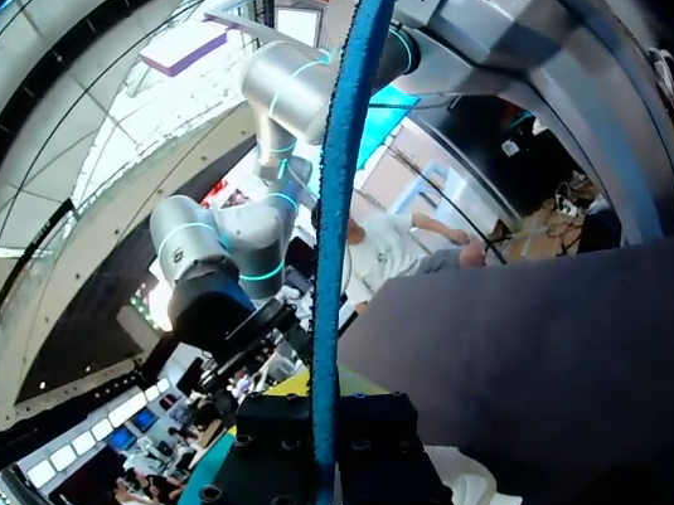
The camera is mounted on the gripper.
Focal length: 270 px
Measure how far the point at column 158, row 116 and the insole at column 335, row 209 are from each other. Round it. 6.7 m
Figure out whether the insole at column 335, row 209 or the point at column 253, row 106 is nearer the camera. The insole at column 335, row 209
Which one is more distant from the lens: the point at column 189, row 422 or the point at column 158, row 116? The point at column 158, row 116
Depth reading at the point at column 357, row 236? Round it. 1.5 m
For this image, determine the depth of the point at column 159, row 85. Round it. 3.8 m
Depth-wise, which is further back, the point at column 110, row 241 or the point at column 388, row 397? The point at column 110, row 241
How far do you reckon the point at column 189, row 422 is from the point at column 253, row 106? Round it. 3.1 m
